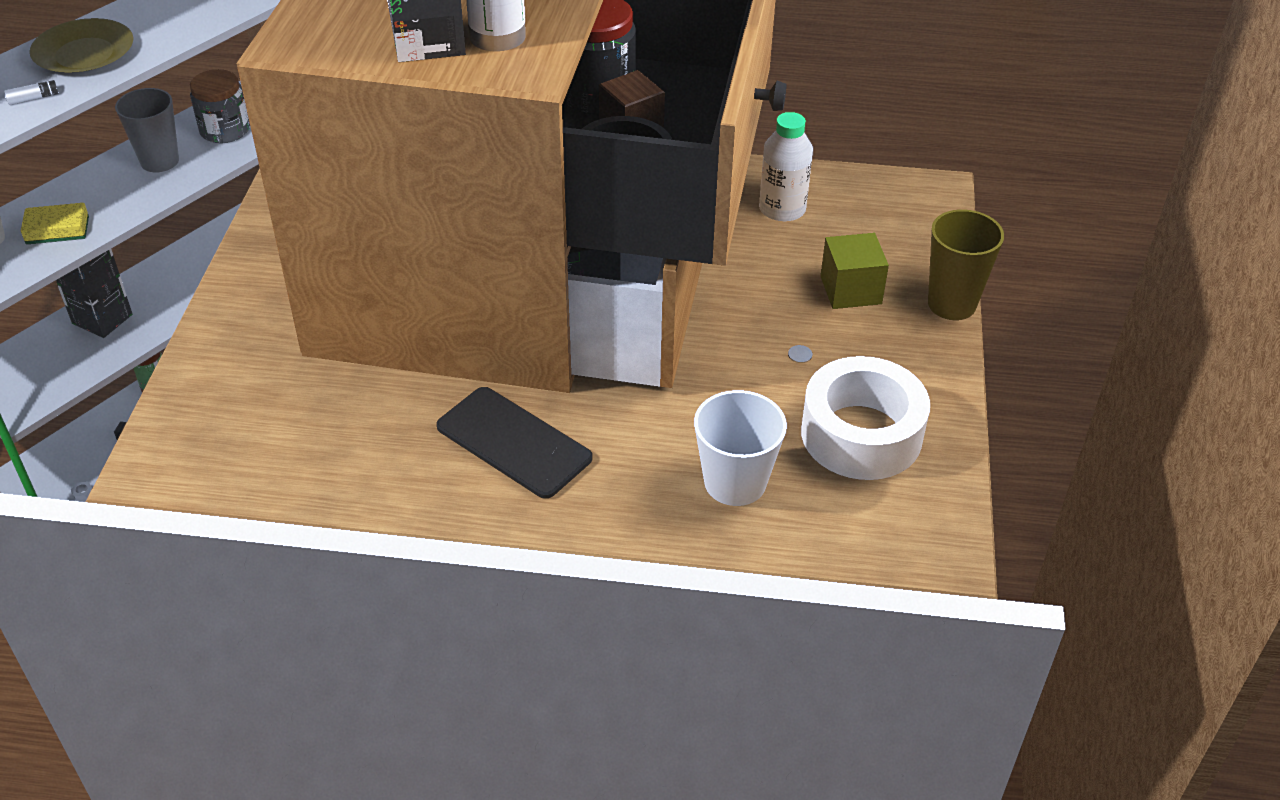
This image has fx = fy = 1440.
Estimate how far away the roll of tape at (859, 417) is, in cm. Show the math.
Real span ~ 11.1 cm
Edge pixels: (804, 408), (925, 428)
Span in pixels = sqrt((925 - 804)**2 + (428 - 408)**2) = 123 px
Distance from the camera = focal length * real span / span in pixels = 1440 * 11.1 / 123 = 130.0 cm
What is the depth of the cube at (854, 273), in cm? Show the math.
Real span ~ 7.3 cm
Edge pixels: (851, 235), (857, 306)
Span in pixels = sqrt((857 - 851)**2 + (306 - 235)**2) = 71 px
Distance from the camera = focal length * real span / span in pixels = 1440 * 7.3 / 71 = 148.1 cm
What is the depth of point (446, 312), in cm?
135.3
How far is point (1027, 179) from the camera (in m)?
3.186
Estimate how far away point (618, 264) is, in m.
1.447
